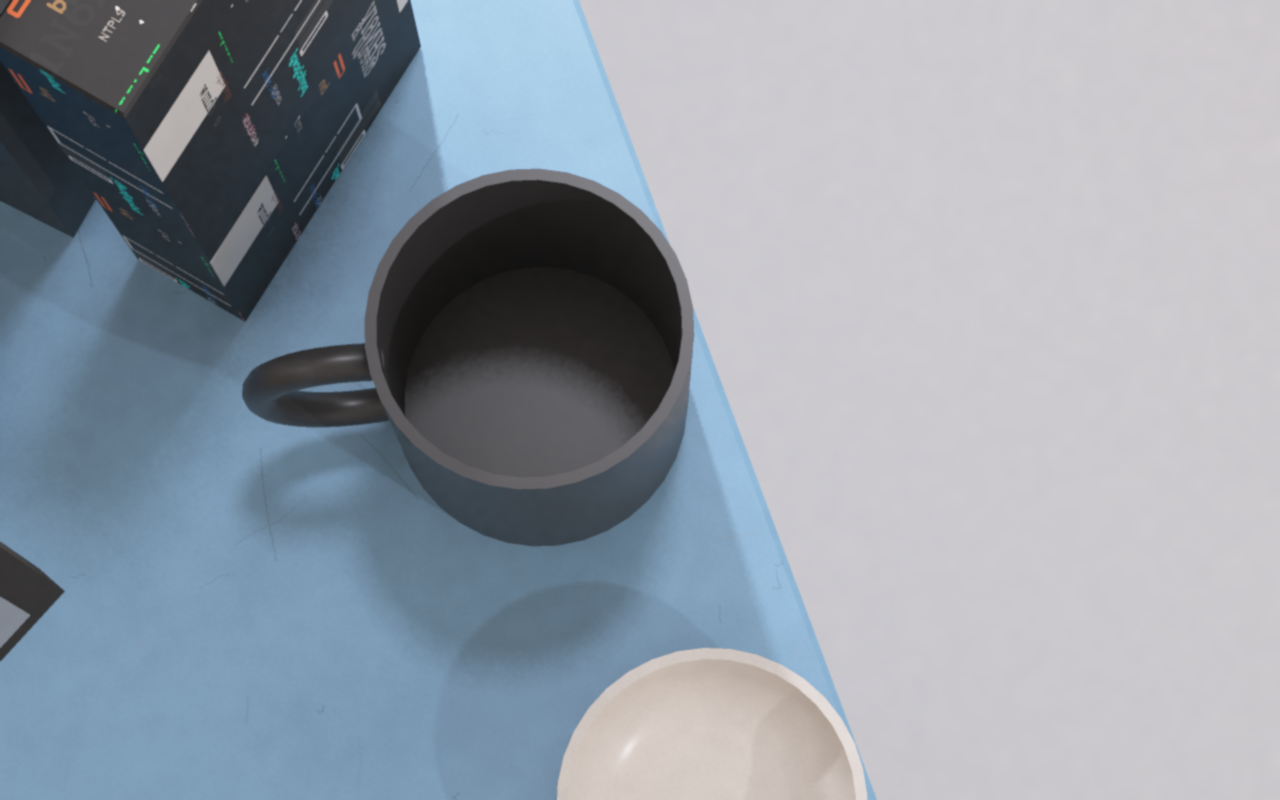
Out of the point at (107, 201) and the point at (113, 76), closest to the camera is the point at (113, 76).
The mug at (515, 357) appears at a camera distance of 775 mm.
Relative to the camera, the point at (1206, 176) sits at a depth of 1681 mm.
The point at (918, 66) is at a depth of 1696 mm.
